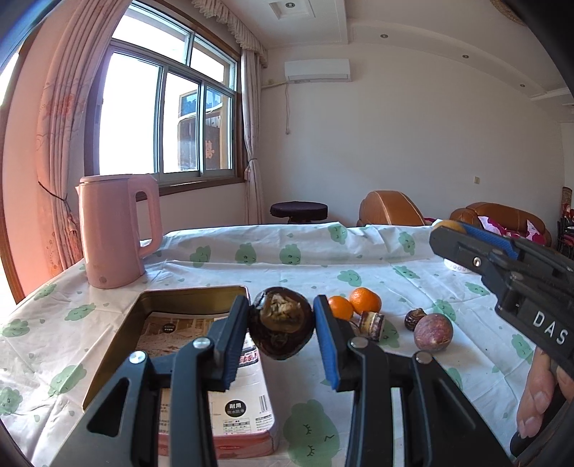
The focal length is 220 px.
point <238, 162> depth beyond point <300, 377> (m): 2.1
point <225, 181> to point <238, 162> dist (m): 0.4
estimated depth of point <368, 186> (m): 2.3
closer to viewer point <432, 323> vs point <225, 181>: point <432, 323>
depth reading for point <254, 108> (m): 2.1
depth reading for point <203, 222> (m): 1.8
